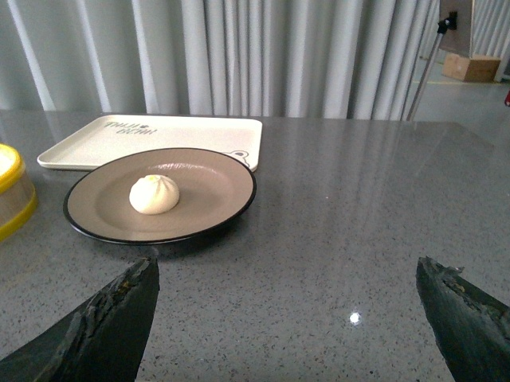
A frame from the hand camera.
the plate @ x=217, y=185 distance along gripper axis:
11.3 in
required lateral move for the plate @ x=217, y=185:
left
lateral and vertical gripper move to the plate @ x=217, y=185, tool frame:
2.3 in left, then 5.0 in down
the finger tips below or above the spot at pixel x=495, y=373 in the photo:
above
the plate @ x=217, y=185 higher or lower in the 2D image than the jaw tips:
higher
